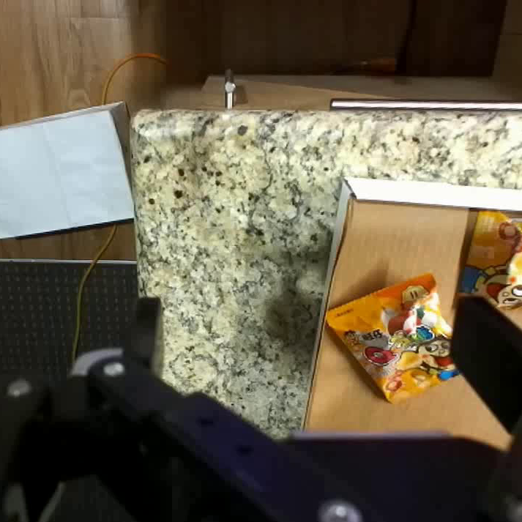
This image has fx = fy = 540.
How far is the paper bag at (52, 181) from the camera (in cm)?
123.8
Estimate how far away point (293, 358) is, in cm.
46.5
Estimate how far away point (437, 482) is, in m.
0.086
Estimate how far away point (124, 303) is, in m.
1.400
